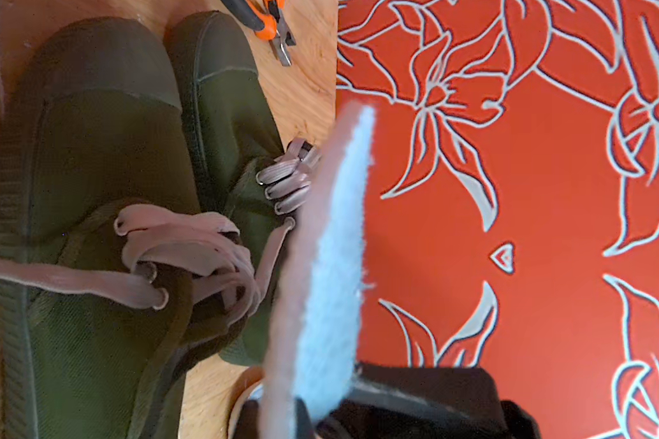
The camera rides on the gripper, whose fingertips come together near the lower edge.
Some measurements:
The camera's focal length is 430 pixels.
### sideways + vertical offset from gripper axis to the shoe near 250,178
Left 1.5 cm; down 4.3 cm

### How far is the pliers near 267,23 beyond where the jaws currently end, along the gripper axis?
37.0 cm

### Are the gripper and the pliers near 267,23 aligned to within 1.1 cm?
No

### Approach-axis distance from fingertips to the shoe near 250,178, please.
19.7 cm

